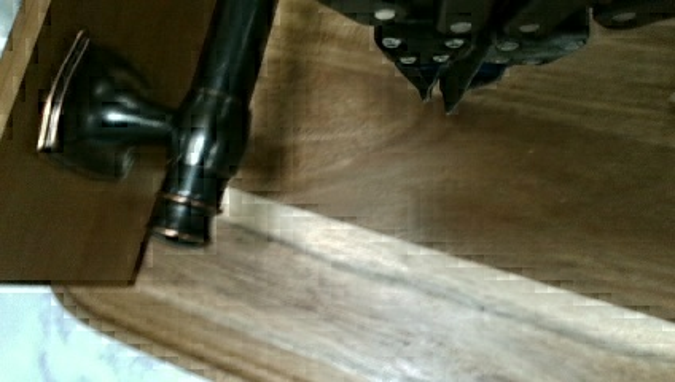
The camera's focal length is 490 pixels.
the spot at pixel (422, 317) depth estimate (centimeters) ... 21.8
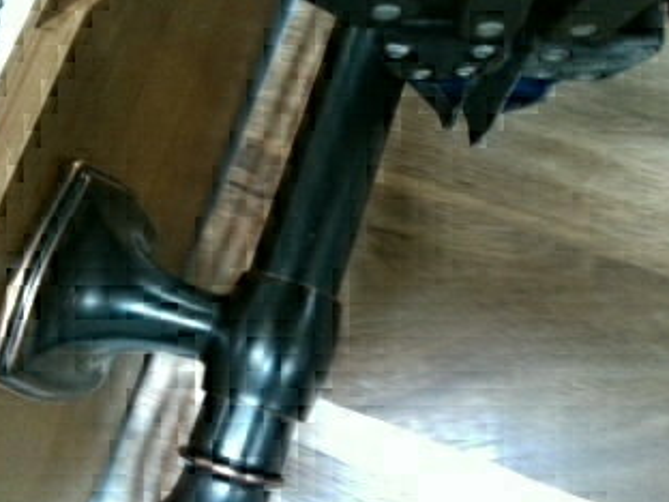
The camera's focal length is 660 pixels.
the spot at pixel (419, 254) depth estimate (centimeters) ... 21.3
